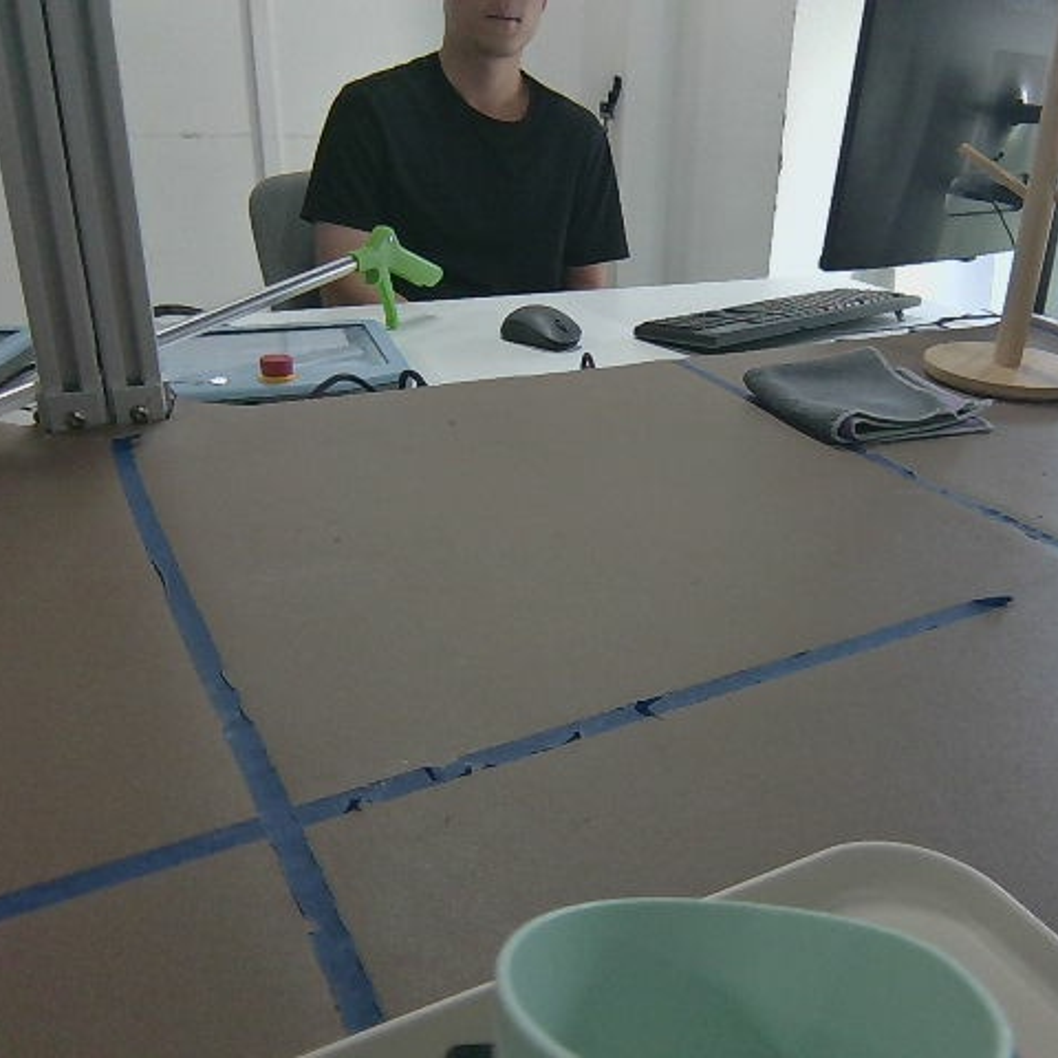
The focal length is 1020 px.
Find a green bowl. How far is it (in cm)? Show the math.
Pixel: (613, 979)
Endpoints: (499, 978), (973, 978)
Size in the image = 973 − 499 = 474 px
Actual size ≈ 7.7 cm
Distance = focal length × actual size ÷ size in the image = 1020 × 7.7 ÷ 474 = 16.6 cm
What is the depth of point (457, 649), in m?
0.402
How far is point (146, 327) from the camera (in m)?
0.574
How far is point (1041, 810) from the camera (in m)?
0.334
